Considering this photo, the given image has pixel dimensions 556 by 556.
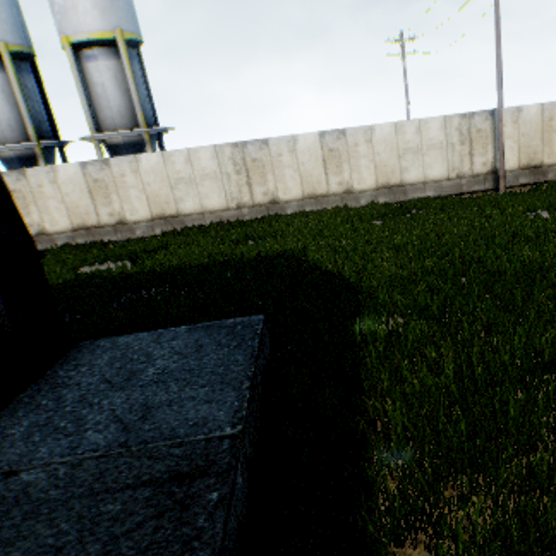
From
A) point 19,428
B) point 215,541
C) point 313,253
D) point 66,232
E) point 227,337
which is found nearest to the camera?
point 215,541

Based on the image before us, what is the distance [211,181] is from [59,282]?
12041mm

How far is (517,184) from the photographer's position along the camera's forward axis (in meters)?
27.8

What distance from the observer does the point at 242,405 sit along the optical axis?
239 inches

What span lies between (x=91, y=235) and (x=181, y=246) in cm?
908

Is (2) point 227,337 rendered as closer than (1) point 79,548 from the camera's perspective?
No

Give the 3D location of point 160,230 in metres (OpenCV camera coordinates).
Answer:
(-5.42, -1.99, 29.05)

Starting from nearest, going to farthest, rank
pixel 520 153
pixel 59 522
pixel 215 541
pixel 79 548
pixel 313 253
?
pixel 215 541, pixel 79 548, pixel 59 522, pixel 313 253, pixel 520 153

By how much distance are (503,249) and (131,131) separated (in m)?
25.0

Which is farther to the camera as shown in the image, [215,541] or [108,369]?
[108,369]

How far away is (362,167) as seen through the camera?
28022 millimetres

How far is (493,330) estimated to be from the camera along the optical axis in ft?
26.7

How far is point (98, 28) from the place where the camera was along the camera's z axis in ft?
108

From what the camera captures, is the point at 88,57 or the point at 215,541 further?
the point at 88,57

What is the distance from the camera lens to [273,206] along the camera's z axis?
28.6m

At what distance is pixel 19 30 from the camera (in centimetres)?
3452

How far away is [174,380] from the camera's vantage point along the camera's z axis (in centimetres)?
726

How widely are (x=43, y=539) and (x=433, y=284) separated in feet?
27.7

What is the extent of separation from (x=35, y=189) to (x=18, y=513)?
86.3ft

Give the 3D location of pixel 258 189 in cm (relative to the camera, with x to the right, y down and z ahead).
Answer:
(-72, -403, 2847)

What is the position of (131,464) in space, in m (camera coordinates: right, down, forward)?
(-1.35, 1.77, 5.25)

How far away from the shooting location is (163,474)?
4932 mm

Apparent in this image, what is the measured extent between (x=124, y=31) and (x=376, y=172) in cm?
1551
